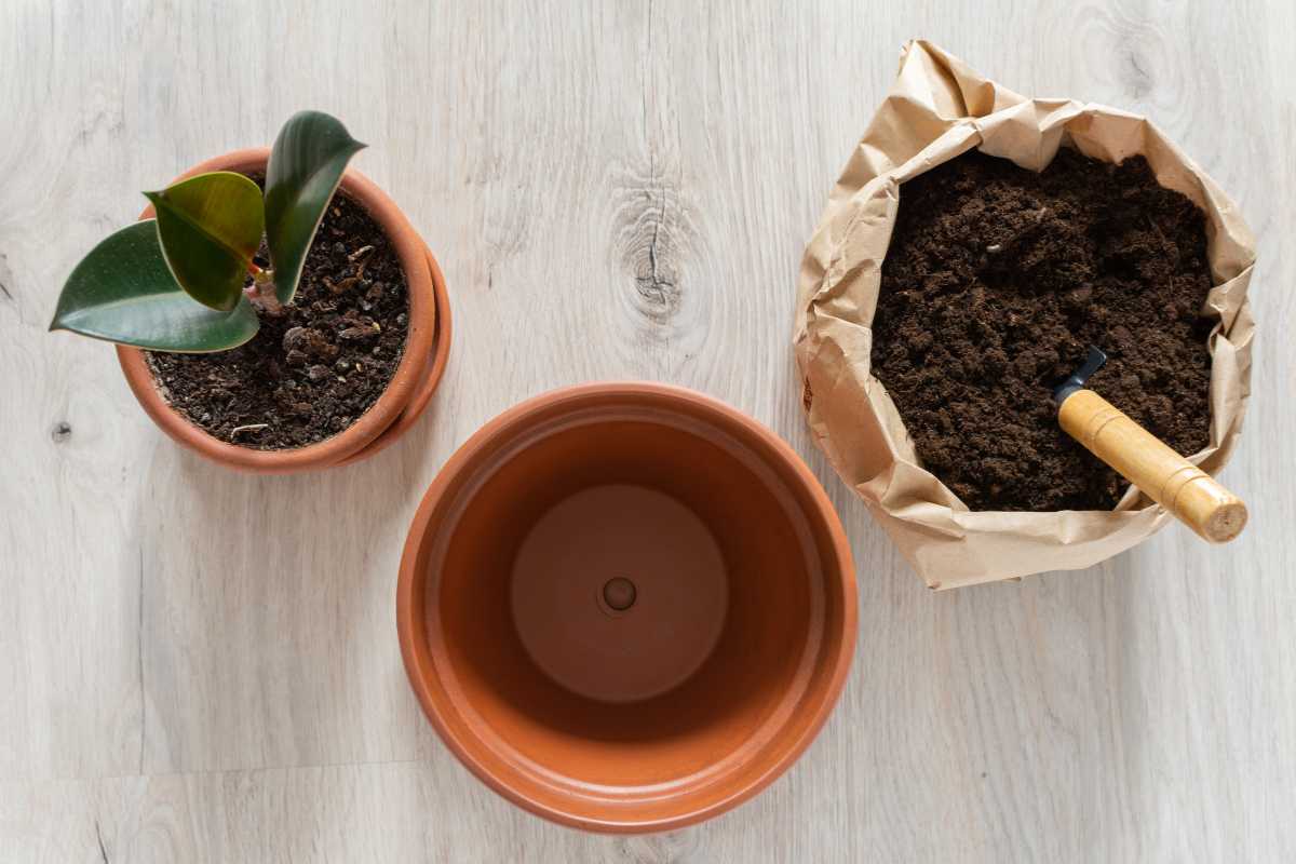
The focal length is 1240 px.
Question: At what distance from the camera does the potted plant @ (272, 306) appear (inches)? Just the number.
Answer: 20.9

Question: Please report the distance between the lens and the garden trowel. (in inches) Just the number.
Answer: 19.4

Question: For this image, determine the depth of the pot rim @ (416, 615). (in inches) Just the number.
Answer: 20.3

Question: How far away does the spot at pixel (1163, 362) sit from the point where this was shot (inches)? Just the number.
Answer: 21.9

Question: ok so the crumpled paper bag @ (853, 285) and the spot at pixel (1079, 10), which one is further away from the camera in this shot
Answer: spot at pixel (1079, 10)

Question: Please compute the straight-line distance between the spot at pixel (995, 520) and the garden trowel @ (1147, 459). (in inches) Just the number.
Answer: 3.0

